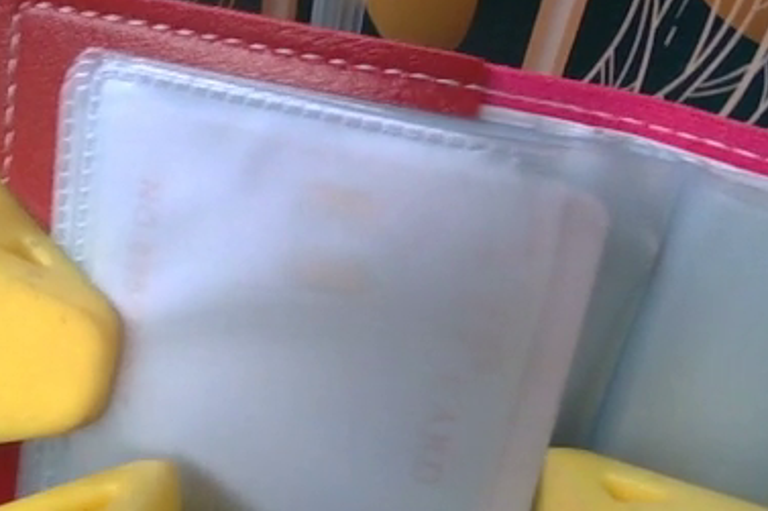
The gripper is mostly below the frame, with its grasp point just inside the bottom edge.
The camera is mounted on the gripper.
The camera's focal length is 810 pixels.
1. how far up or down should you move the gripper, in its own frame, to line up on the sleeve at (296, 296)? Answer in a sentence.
Shift 0.027 metres up to line up.
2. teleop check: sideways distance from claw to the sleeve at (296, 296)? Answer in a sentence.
It's 0.006 metres to the left.
